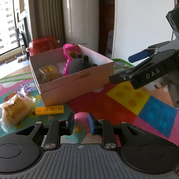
In reality, the yellow brick at [49, 110] is 0.02 m wide.
The box at [74, 88] has a depth from the camera of 0.23 m.
A string stretched from the box at [74, 88] to the grey plush at [80, 64] would measure 0.06 m.
As far as I can tell, the grey plush at [80, 64] is 0.24 m from the camera.
